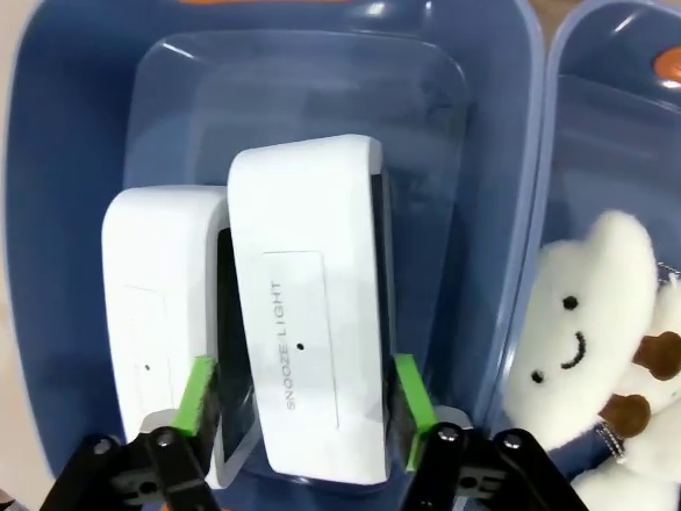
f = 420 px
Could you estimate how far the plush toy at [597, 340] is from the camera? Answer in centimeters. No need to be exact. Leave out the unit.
13

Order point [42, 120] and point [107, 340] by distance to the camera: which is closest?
point [42, 120]

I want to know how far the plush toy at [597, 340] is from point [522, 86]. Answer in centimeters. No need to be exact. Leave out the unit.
9

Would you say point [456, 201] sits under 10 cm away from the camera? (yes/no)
no

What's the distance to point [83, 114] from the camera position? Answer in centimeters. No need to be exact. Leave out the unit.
18

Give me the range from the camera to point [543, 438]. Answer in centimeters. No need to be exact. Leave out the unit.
15

